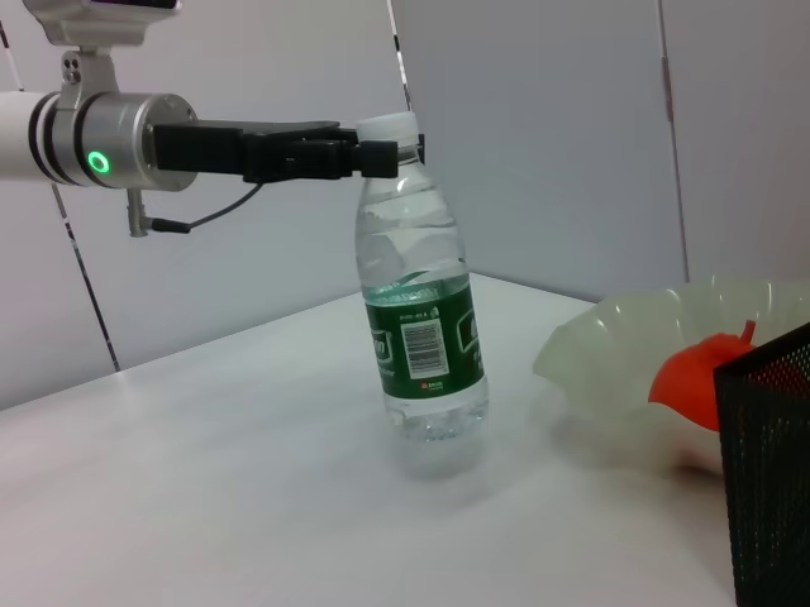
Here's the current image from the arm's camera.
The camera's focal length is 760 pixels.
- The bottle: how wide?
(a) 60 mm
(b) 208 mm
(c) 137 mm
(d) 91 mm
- a
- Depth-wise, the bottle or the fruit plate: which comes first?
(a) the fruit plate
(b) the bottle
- b
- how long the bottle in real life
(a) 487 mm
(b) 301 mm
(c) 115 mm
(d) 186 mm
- d
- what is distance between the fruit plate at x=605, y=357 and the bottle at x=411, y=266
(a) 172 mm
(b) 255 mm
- a
